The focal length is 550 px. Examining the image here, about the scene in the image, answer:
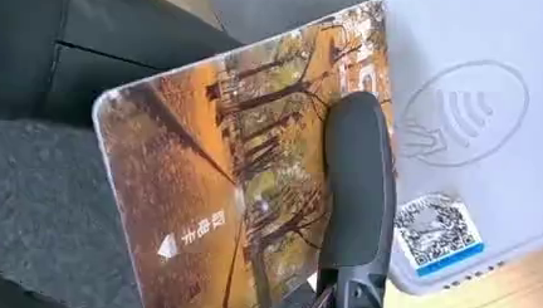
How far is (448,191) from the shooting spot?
15.3 centimetres

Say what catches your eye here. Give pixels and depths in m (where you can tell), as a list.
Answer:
- sensor (521, 98): 0.140 m
- orange picture card (249, 162)

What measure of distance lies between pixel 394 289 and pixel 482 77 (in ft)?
0.313

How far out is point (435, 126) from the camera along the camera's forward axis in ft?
0.480

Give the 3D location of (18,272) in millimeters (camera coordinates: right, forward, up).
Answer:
(-563, 1230, -266)

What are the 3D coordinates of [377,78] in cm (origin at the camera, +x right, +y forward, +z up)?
(2.7, 14.1, 1.9)

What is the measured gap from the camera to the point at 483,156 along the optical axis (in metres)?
0.147

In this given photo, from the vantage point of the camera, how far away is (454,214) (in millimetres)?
155

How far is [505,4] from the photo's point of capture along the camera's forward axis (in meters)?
0.133

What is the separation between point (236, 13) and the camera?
159 mm

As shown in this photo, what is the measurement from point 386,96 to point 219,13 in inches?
2.15

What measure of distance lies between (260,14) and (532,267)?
13.2 centimetres

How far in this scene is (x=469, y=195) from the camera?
0.499ft

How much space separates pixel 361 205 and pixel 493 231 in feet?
0.184

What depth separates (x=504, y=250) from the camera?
0.156m
